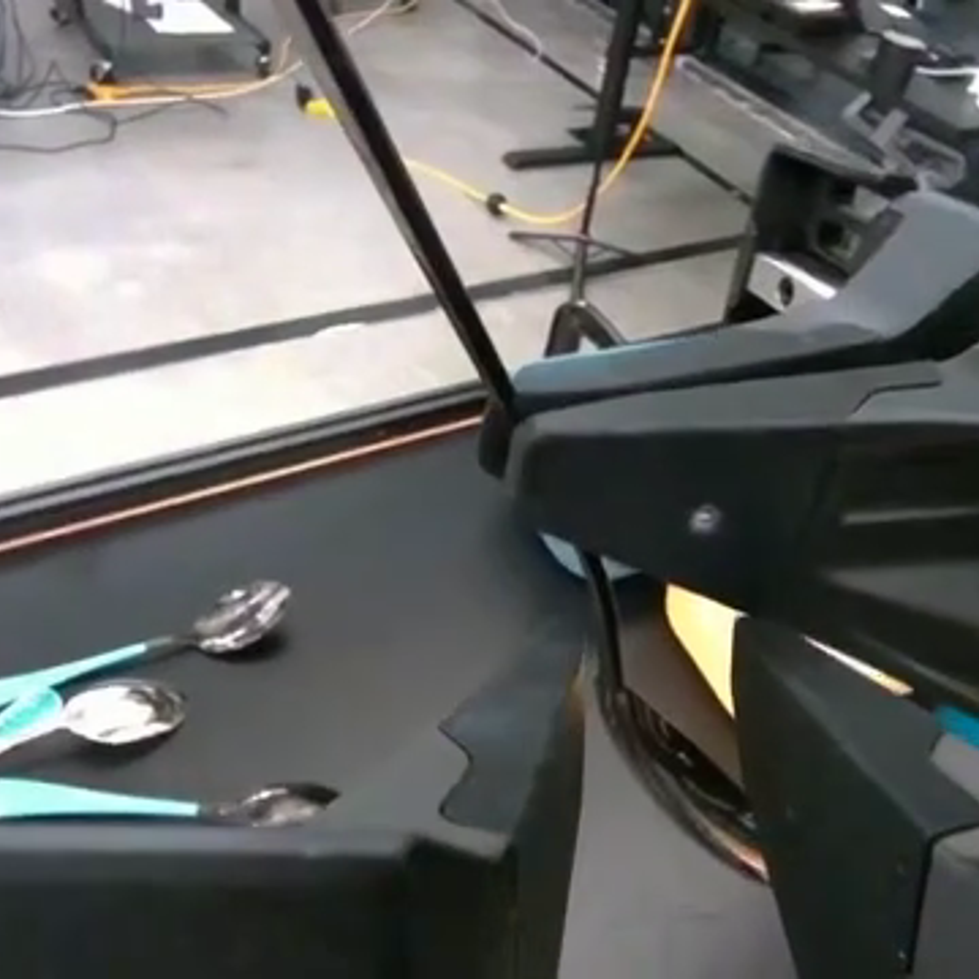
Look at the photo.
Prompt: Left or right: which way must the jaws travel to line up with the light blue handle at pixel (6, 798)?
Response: left

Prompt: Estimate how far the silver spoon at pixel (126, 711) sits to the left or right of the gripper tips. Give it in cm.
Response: left: 23cm

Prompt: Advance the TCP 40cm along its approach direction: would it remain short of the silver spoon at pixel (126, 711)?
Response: nope

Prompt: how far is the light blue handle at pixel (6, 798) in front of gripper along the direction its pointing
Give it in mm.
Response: 221mm

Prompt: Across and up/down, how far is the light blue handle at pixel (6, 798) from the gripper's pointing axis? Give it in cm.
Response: left: 26cm, down: 20cm

